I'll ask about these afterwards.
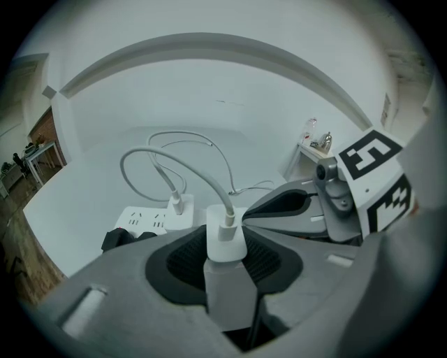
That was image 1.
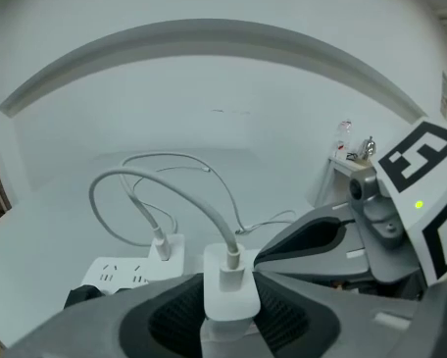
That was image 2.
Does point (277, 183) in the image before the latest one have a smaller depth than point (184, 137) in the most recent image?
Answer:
Yes
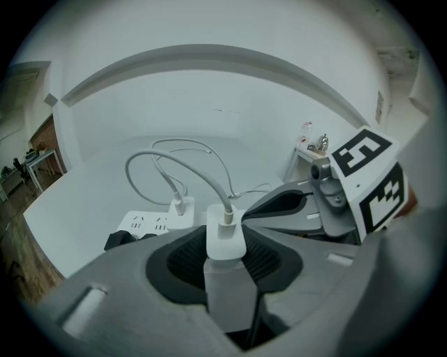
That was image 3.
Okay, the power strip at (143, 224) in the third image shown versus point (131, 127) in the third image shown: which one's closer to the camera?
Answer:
The power strip at (143, 224) in the third image shown
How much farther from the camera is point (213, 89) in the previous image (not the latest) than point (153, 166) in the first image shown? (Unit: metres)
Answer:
0.564 metres
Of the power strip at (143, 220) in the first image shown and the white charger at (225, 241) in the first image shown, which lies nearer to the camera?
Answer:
The white charger
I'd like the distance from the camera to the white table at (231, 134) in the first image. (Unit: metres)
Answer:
0.764 metres
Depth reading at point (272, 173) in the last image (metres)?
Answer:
0.388 metres
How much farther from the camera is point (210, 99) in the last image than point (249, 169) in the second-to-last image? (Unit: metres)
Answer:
0.219 metres
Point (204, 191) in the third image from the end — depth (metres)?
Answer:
0.249 metres
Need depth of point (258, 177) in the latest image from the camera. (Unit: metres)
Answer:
0.356 metres
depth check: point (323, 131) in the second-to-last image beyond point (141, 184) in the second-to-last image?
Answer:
Yes
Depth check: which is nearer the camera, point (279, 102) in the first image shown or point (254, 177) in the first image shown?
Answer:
Point (254, 177) in the first image shown
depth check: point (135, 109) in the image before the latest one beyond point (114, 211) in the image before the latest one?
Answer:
Yes
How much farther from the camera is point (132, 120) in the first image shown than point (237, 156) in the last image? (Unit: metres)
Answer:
0.284 metres
